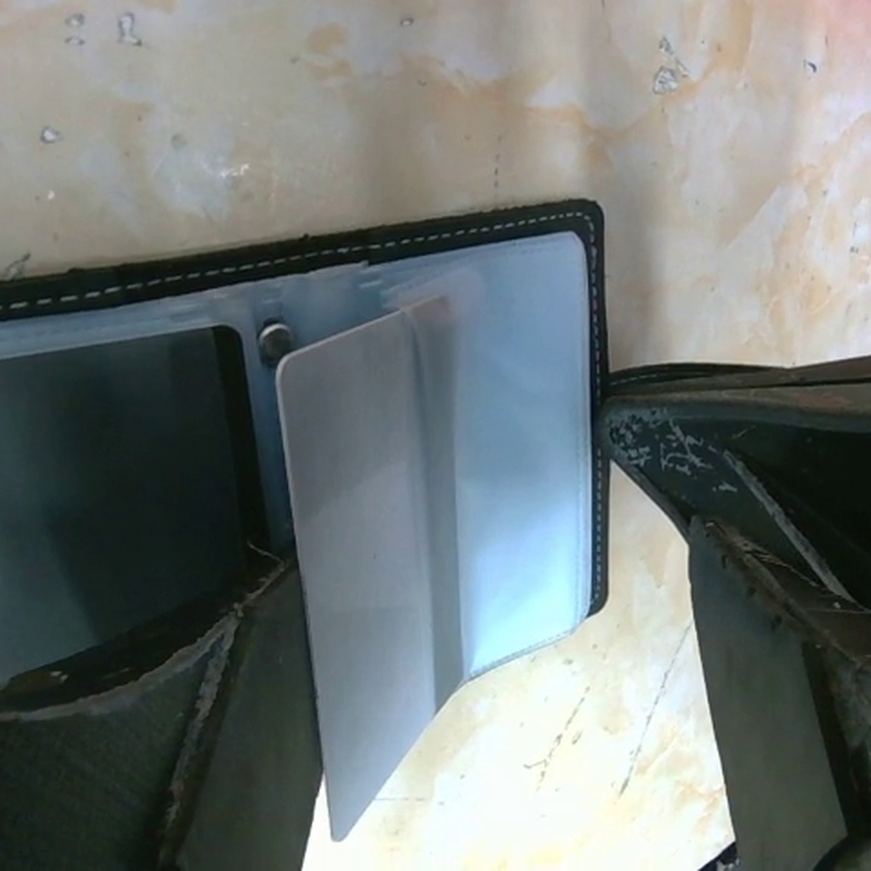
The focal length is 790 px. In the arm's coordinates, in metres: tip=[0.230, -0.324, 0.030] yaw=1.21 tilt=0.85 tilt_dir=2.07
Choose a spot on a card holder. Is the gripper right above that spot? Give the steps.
Card holder: pixel (31, 449)
Where the gripper would land: (461, 507)
Error right in the image ~ -0.076 m
Error up in the image ~ 0.026 m
Image right, in the arm's axes = (cos(yaw), sin(yaw)) = (cos(1.21), sin(1.21)) = (0.353, 0.936)
Image up, in the arm's axes = (-sin(yaw), cos(yaw)) = (-0.936, 0.353)
Move = error right * image right + error up * image up = -0.076 * (0.353, 0.936) + 0.026 * (-0.936, 0.353) = (-0.051, -0.062) m
New position = tip + move = (0.230, -0.324) + (-0.051, -0.062) = (0.179, -0.386) m
Length of the move = sqrt((-0.051)**2 + (-0.062)**2) = 0.080 m
Lined up (within 0.02 m)? 0.080 >= 0.02, so no
